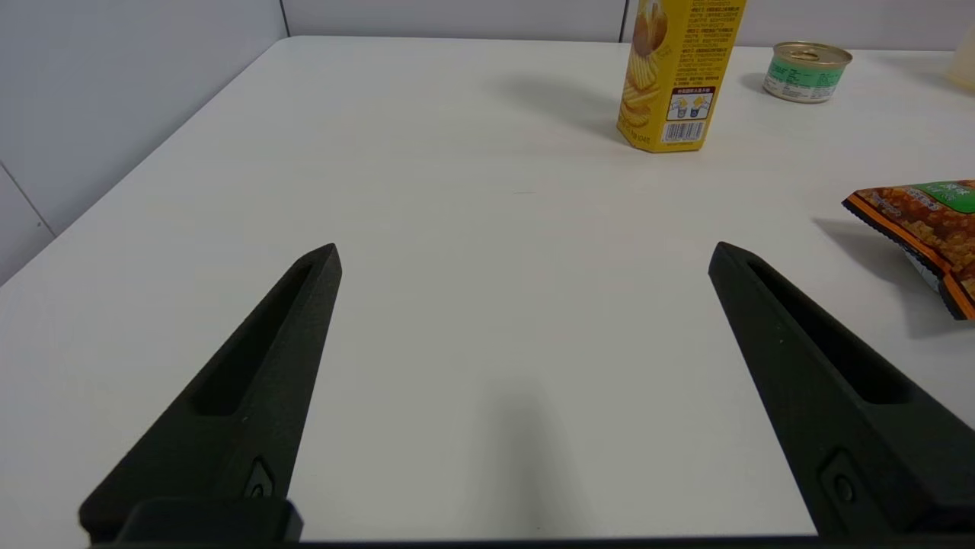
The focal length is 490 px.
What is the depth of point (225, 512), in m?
0.058
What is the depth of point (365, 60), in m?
0.531
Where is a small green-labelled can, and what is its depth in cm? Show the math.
Position in the image: (807, 65)
Endpoints: (772, 61), (838, 81)
Size in the image = √((838 − 772)² + (81 − 61)²) = 69 px
True size ≈ 6.0 cm
Distance from the camera = focal length × true size ÷ size in the image = 490 × 6.0 ÷ 69 = 42.6 cm
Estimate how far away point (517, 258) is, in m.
0.280
